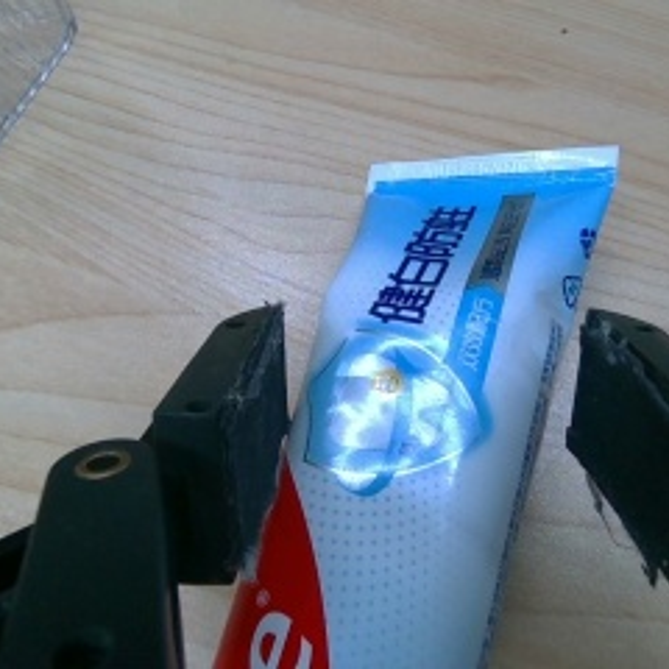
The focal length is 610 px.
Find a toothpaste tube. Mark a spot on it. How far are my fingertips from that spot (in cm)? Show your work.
Where the fingertips would meet: at (431, 369), depth ≈ 11.2 cm
Toothpaste tube: at (369, 589), depth ≈ 8.9 cm
Forward = object depth − fingertip depth = 8.9 − 11.2 = -2.3 cm
Right of the fingertips ≈ -1.1 cm
Down from the fingertips ≈ 3.1 cm
Distance = √(forward² + right² + down²) = √((-2.3)² + (-1.1)² + 3.1²) = 4.0 cm
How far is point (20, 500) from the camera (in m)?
0.122
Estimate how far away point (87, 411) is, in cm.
12.9
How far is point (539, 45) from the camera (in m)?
0.172
